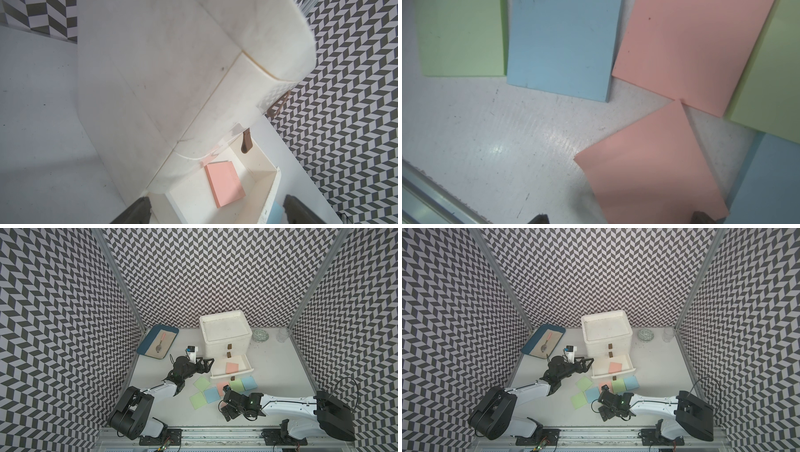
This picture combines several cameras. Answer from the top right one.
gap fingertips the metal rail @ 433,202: 17.1 cm
